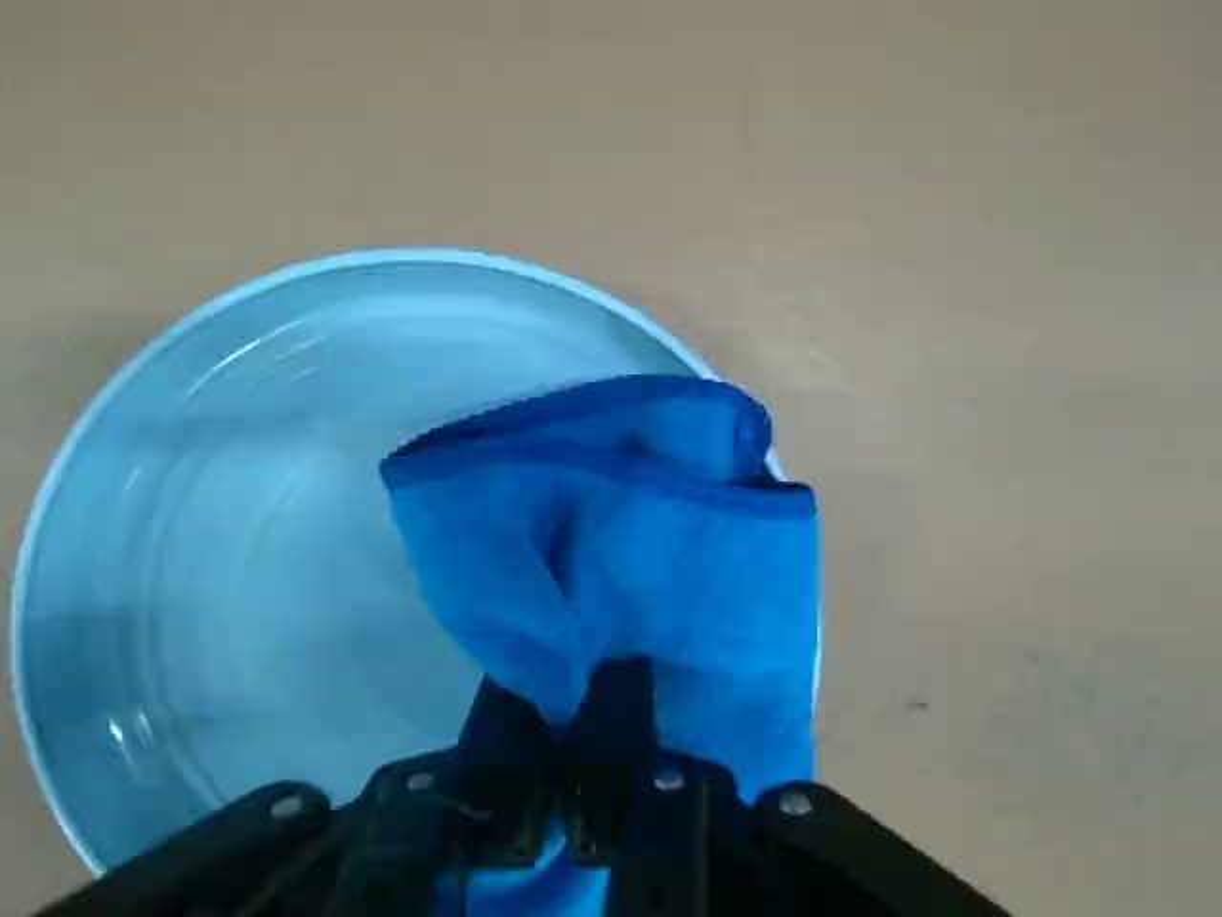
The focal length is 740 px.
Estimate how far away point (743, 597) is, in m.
0.144
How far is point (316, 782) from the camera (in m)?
0.203
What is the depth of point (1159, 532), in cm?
21.9
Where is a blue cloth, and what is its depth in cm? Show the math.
Location: (592, 524)
Endpoints: (466, 649), (818, 549)
Span in the image = √((818 − 466)² + (649 − 549)²) = 366 px
Actual span ≈ 7.1 cm
Depth = focal length × actual span ÷ span in the image = 740 × 7.1 ÷ 366 = 14.4 cm
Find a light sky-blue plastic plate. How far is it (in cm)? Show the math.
Location: (226, 635)
Endpoints: (78, 850), (492, 256)
Span in the image = √((492 − 78)² + (850 − 256)²) = 724 px
Actual span ≈ 17.7 cm
Depth = focal length × actual span ÷ span in the image = 740 × 17.7 ÷ 724 = 18.1 cm
